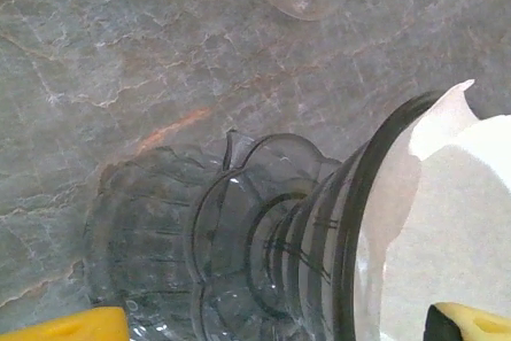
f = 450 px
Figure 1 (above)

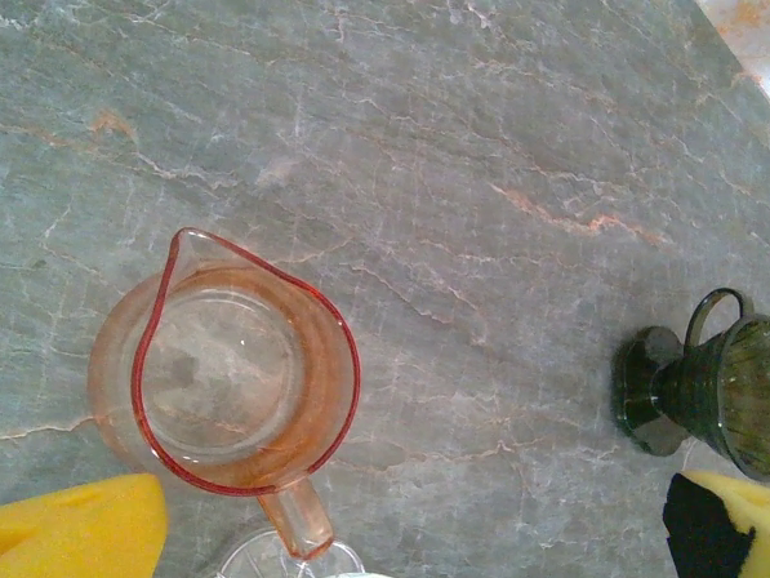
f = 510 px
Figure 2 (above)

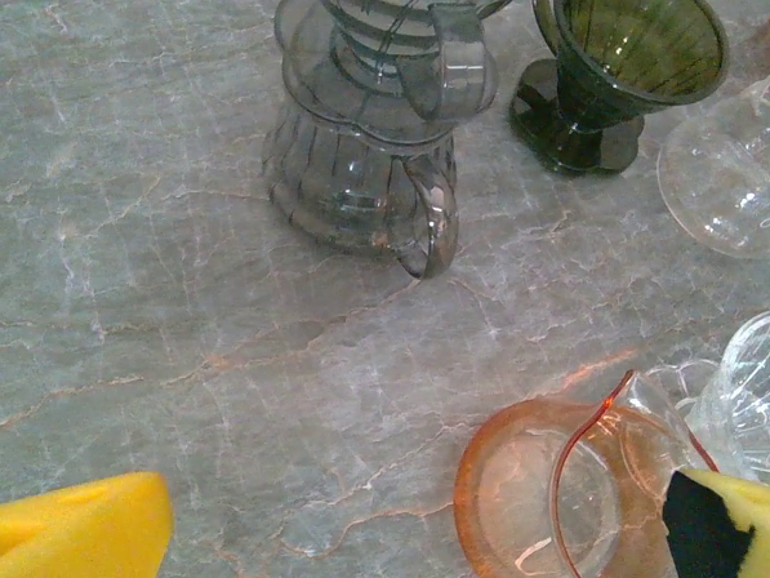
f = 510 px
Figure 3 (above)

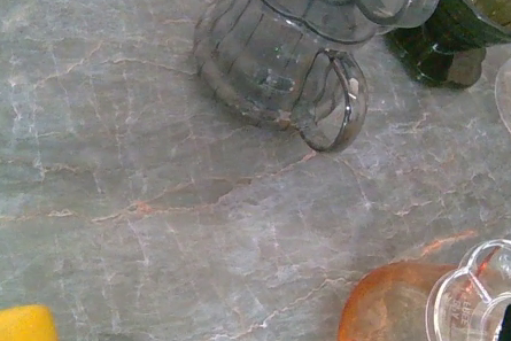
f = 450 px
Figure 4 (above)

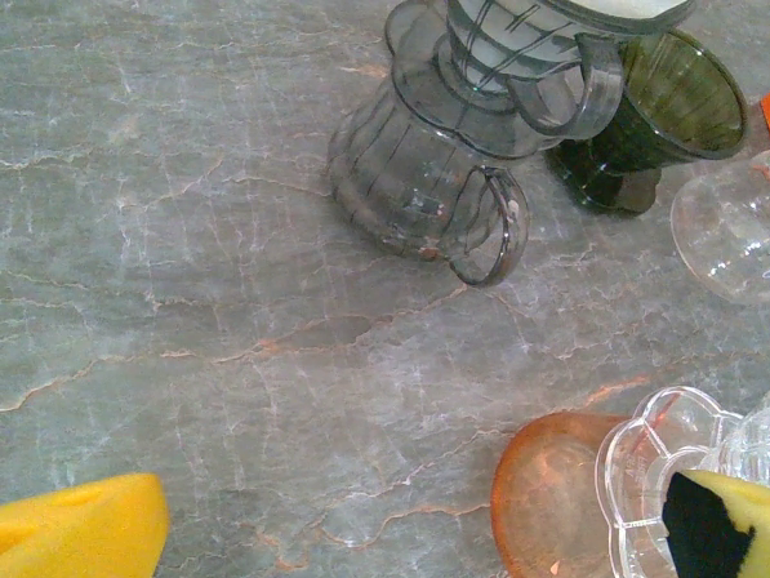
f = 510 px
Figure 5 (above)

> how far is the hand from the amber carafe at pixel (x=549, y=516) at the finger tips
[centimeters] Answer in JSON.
{"estimate_cm": 20.8}
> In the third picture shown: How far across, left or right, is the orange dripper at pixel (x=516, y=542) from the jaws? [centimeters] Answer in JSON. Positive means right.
{"right_cm": 5.3}
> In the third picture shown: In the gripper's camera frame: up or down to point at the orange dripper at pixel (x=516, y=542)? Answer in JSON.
{"estimate": "down"}
